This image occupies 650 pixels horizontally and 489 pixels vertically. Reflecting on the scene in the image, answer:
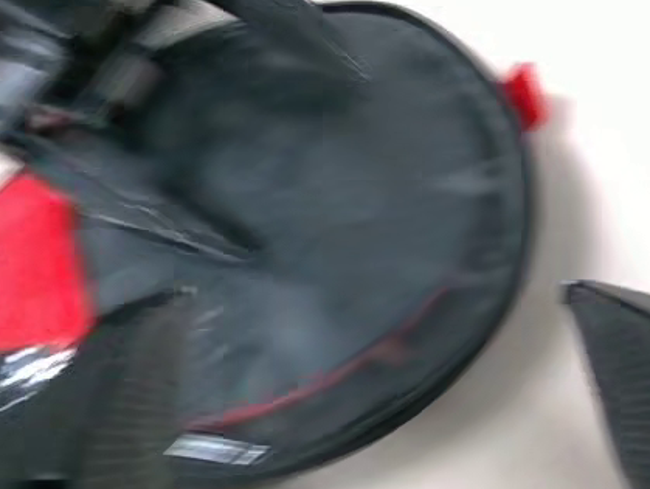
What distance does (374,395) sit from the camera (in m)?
0.177

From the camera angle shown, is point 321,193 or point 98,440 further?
point 321,193

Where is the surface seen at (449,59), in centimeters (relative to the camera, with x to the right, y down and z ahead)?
(4.5, -6.7, 22.3)

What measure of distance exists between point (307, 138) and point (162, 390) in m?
0.143

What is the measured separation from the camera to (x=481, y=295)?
18.3 centimetres

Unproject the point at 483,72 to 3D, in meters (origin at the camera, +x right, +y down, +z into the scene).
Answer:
(0.055, -0.060, 0.217)

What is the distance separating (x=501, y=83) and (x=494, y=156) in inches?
1.18

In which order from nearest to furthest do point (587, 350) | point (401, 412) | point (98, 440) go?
point (98, 440) → point (587, 350) → point (401, 412)

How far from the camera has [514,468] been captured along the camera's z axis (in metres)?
0.179

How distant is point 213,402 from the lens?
0.186 m

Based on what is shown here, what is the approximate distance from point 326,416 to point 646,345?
111mm

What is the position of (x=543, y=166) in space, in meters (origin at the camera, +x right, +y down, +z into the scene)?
(0.077, -0.027, 0.217)

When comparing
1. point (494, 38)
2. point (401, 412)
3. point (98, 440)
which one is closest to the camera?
point (98, 440)

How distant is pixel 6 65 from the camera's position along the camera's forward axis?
0.190 m

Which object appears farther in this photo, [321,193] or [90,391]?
[321,193]

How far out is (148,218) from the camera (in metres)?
0.188

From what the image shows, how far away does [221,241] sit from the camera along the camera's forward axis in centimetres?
19.7

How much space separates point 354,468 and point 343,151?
4.09 inches

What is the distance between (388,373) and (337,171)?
71 millimetres

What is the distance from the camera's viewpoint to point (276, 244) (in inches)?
7.97

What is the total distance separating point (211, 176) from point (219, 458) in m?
0.095

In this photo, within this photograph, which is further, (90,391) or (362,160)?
(362,160)

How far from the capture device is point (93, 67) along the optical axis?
0.193m
